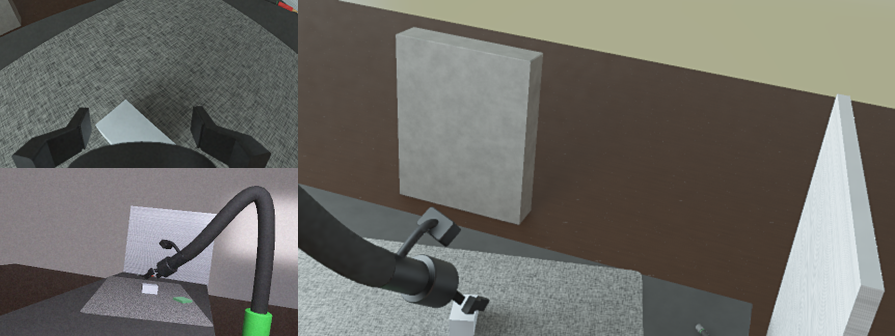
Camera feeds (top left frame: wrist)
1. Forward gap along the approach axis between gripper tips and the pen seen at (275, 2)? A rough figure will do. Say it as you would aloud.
twenty-six centimetres
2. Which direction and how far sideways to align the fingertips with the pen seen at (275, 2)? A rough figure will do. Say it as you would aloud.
right: thirty-two centimetres
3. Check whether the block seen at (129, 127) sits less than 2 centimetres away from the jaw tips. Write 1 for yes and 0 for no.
0
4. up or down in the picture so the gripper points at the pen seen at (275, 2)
up
